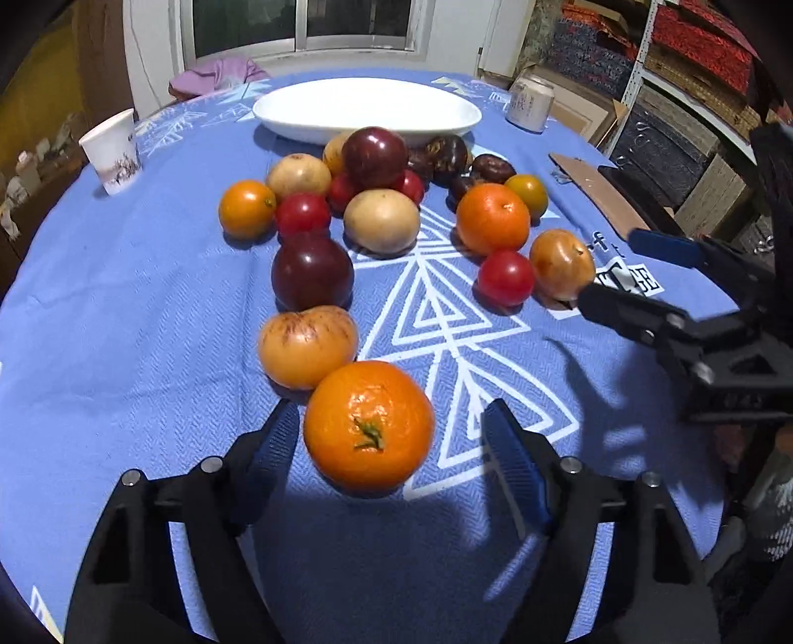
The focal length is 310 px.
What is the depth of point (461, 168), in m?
0.21
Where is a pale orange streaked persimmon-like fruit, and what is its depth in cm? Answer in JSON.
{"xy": [308, 345], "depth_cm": 10.4}
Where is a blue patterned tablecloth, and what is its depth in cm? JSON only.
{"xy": [149, 307], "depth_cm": 13.7}
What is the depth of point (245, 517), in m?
0.06
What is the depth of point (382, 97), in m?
0.34
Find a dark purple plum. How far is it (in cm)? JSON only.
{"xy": [312, 271], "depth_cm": 12.7}
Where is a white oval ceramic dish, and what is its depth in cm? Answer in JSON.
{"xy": [367, 107], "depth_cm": 32.3}
